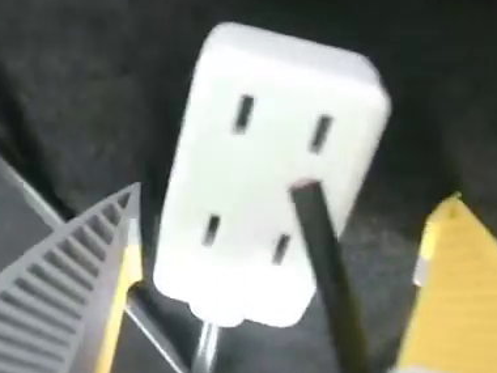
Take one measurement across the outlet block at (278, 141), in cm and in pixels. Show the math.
True size ≈ 5.2 cm
Endpoints: (232, 326), (304, 41)
Apparent size = sqrt((304 - 232)^2 + (326 - 41)^2) = 294 px
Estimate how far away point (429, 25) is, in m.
0.102
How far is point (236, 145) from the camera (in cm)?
9.2
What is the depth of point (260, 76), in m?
0.087
